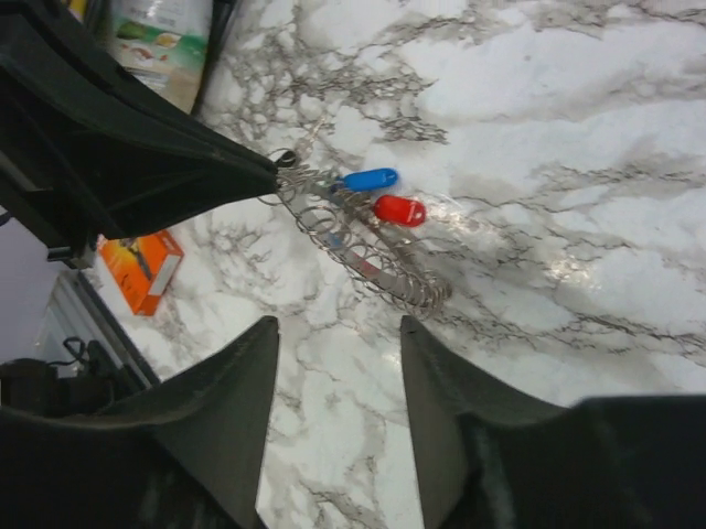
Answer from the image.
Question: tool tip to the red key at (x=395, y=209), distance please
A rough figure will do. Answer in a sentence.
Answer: It's 0.21 metres.

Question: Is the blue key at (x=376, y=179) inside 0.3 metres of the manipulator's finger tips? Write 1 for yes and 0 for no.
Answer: 1

